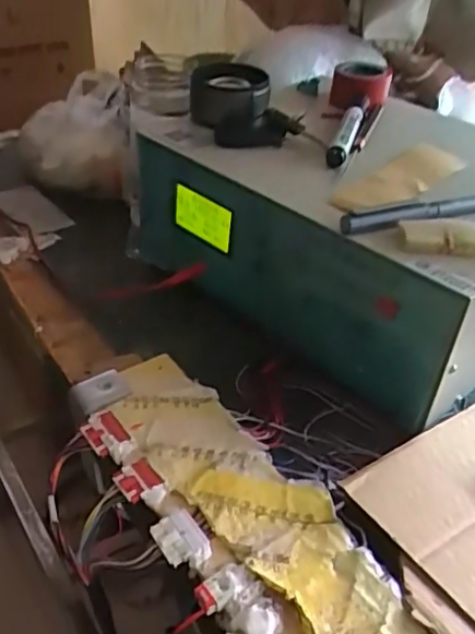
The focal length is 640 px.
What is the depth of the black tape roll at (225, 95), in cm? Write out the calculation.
Endpoints: (189, 95), (270, 95)
Actual size ≈ 7.3 cm
Apparent size = 270 - 189 = 81 px
Distance from the camera = focal length · actual size / apparent size = 640 · 7.3 / 81 = 57.7 cm
